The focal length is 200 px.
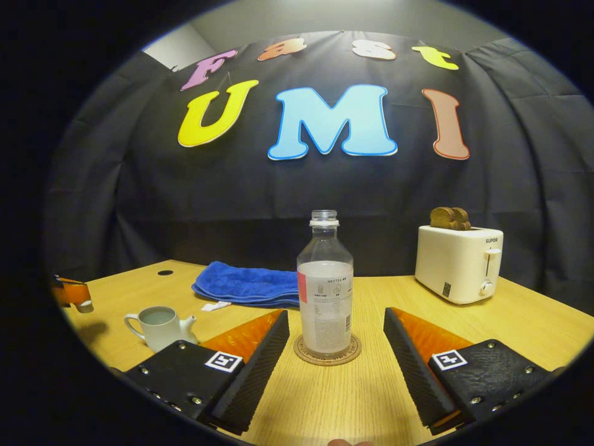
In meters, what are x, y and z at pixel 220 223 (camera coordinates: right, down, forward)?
(-0.247, 0.002, 0.604)

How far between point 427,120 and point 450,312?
597 mm

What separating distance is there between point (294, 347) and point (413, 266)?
0.413 m

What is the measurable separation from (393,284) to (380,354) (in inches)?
10.90

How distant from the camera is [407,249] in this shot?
18.32 inches

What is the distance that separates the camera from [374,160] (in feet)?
1.574

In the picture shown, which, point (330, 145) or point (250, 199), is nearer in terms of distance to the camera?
point (330, 145)

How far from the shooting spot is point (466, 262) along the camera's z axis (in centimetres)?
23.7

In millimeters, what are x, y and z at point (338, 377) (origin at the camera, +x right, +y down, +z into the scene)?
(33, 188, 148)

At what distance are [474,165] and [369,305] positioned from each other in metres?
0.562

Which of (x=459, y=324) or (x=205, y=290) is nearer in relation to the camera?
(x=459, y=324)

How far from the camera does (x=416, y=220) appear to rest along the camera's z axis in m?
0.457

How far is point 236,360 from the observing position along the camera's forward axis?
67mm

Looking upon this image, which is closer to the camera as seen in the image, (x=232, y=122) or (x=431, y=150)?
(x=431, y=150)

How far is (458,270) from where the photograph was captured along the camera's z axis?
249 millimetres

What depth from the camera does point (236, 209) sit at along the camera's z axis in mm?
585

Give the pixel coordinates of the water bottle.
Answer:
(325, 291)

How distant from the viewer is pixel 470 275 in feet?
0.755
